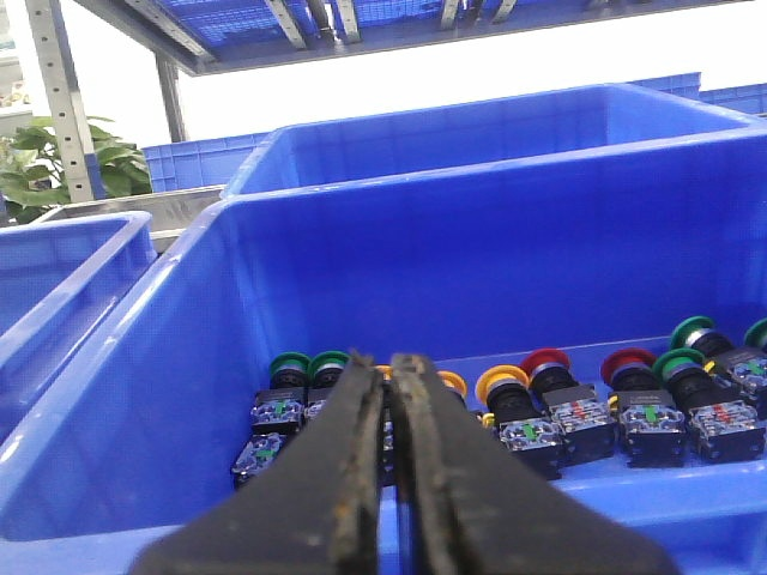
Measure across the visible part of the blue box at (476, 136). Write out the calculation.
Actual size ≈ 42.4 cm
Opposite edges: (241, 167), (702, 107)
Apparent size = √((702 - 241)² + (167 - 107)²) = 465 px
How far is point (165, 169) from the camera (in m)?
1.47
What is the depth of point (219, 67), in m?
2.00
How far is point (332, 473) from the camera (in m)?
0.07
